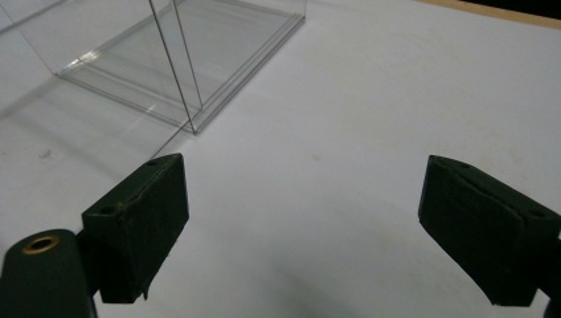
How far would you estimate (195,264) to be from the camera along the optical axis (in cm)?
15.2

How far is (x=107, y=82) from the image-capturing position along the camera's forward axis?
24.5 centimetres

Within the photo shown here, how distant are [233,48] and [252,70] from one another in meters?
0.044

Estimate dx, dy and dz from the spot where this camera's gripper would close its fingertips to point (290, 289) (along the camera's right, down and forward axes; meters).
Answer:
(-0.004, 0.059, 0.032)

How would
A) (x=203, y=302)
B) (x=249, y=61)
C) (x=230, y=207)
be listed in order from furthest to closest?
(x=249, y=61) → (x=230, y=207) → (x=203, y=302)

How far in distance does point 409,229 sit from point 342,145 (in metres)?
0.070

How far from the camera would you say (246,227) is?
165 mm

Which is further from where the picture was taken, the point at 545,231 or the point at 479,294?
the point at 479,294

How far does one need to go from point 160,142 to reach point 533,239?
20.2cm

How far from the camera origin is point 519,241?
0.062 metres

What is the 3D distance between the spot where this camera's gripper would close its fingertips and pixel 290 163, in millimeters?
80

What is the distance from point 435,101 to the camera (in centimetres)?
22.9

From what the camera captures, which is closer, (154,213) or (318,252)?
(154,213)

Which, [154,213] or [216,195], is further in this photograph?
[216,195]

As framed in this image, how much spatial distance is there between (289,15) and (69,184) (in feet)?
0.847

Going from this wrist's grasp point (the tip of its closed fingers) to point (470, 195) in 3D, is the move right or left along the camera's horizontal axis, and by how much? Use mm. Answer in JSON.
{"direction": "right", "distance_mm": 40}

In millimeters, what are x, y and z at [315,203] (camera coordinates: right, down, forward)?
(21, 27, 174)

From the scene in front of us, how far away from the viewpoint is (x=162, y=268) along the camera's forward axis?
151 mm

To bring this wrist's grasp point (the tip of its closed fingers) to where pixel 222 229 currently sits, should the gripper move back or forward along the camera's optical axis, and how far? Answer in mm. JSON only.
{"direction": "forward", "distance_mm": 51}

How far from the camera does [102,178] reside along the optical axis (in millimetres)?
186

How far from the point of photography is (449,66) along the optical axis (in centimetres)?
25.6

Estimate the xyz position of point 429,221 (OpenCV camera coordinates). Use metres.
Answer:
(0.046, 0.020, 0.088)

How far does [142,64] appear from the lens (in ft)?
0.856

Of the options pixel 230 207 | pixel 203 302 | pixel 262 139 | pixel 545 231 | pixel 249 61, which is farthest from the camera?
pixel 249 61

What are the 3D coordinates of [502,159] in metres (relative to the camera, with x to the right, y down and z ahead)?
(0.151, 0.001, 0.194)

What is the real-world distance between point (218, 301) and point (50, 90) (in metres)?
0.229

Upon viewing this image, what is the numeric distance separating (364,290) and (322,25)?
10.18 inches
